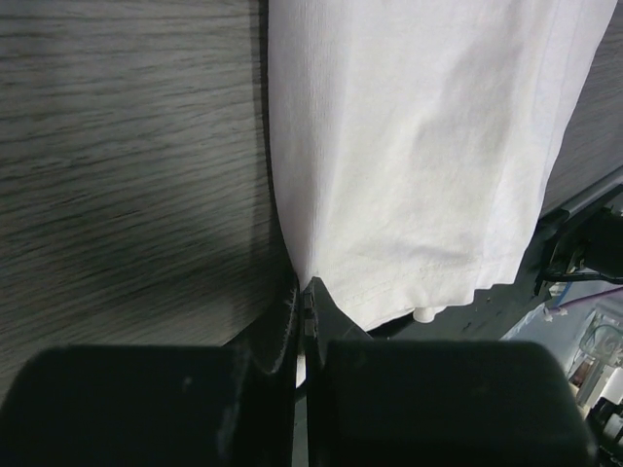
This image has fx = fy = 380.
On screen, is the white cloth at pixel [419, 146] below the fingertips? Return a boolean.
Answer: false
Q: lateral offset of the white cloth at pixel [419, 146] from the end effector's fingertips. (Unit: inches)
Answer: 1.9 to the right
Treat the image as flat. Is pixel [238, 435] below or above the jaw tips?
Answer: below
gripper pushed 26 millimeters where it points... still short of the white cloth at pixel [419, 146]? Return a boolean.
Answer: true
